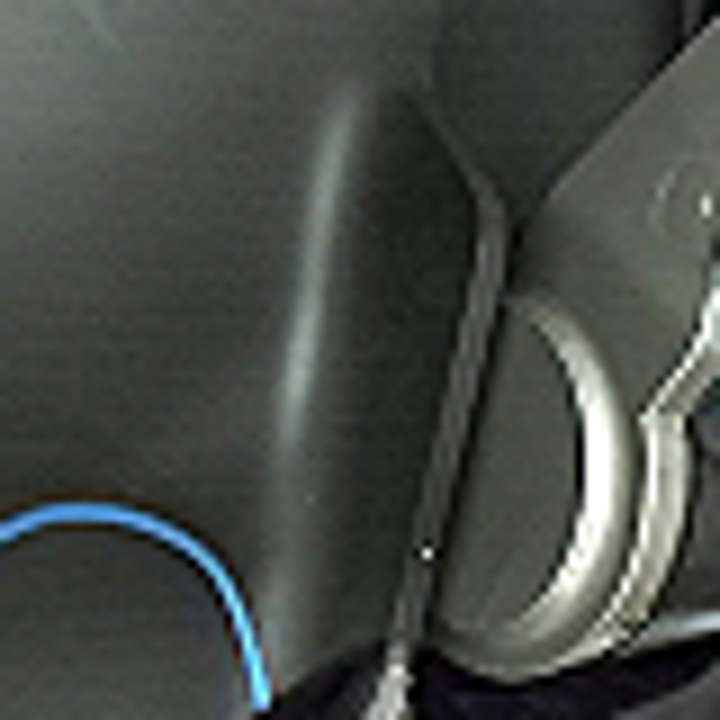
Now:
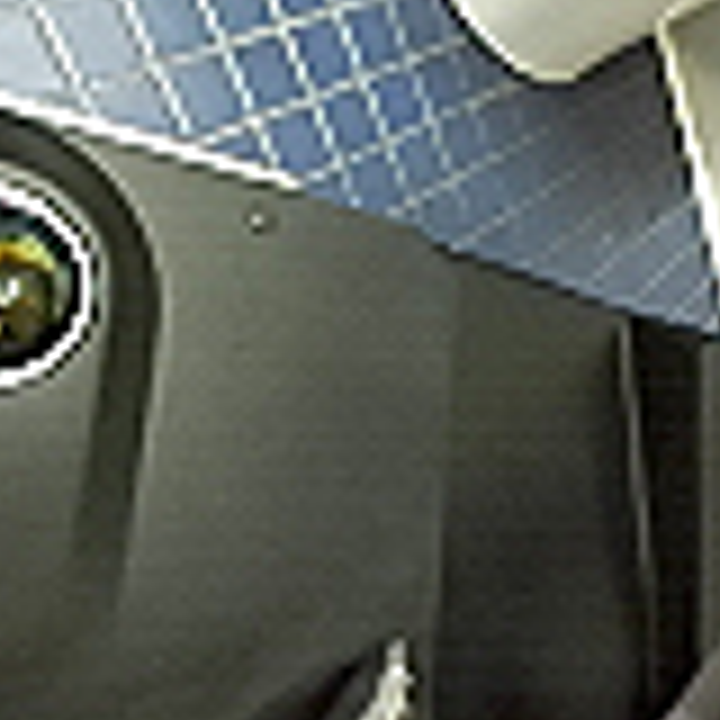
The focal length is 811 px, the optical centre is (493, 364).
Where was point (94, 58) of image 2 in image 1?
out of view
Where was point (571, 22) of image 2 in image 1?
out of view
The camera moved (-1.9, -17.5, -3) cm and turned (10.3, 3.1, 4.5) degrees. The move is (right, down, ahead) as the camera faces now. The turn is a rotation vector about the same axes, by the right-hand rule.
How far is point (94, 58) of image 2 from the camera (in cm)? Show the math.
In image 1: out of view, so can't triangulate
Estimated depth ~ 48.9 cm
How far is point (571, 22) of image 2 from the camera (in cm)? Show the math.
In image 1: out of view, so can't triangulate
Estimated depth ~ 68.5 cm
